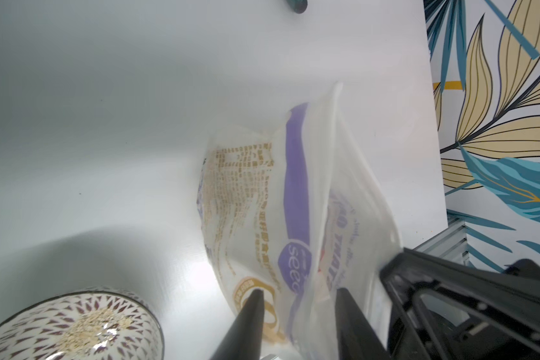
Determine the lateral and vertical displacement of the end effector required to align it with the patterned bowl at column 82, row 330 in the gripper's own frame. (Unit: inches) Digits only. Count right and up as positive.
Answer:
-7.5, -4.4
How far must the jaws travel forward to reach the level of the patterned bowl at column 82, row 330? (Unit: inches) Digits only.
Answer:
2.0
